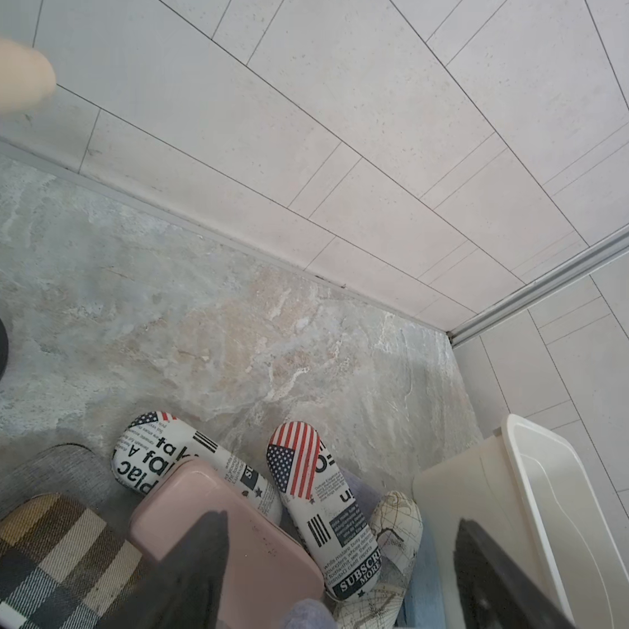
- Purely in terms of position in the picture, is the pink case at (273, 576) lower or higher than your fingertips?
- Lower.
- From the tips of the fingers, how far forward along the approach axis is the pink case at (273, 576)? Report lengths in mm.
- 119 millimetres.
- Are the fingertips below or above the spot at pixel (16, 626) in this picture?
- Above.
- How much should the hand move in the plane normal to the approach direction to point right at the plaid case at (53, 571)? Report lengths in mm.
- 166 millimetres left and 131 millimetres down.
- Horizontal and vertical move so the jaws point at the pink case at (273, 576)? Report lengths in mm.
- 59 millimetres left and 232 millimetres down.
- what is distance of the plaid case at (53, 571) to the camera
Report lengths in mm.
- 212 millimetres.
